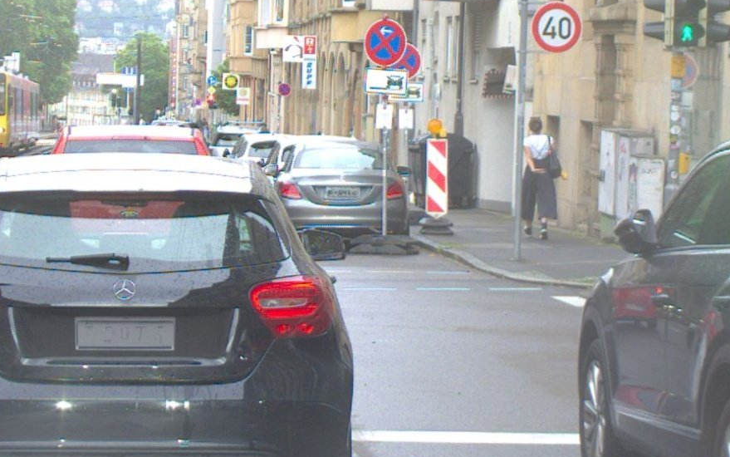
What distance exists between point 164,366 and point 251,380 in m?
0.32

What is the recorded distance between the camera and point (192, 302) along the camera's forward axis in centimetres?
1029

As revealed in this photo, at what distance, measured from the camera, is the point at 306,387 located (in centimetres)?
1040

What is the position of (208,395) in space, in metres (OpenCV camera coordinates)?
(-0.57, 0.60, 10.30)

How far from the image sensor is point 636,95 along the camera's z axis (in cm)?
3913

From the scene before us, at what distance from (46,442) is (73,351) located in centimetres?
43

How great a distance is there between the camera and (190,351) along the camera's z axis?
404 inches

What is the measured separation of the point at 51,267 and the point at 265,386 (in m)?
0.89

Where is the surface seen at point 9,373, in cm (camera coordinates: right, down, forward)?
(-128, 52, 1022)

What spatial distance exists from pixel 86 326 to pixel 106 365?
0.16m

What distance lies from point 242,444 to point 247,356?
0.32 m

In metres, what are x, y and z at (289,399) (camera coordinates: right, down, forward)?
(-0.28, 0.62, 10.35)

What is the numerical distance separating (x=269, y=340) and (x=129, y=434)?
2.00 feet

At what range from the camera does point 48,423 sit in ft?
33.5

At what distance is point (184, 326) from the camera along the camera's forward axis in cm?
1031

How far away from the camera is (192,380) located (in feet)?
33.7

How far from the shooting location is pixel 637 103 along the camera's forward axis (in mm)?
39137

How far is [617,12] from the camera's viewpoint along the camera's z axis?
128ft
